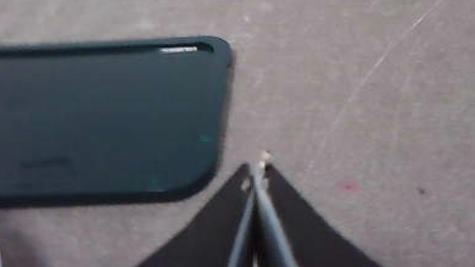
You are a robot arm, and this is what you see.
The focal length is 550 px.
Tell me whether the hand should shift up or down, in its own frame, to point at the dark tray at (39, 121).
Move the gripper down.
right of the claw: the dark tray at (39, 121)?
nope
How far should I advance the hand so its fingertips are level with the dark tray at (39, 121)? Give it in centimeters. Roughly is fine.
Roughly 21 centimeters ahead of the tips.
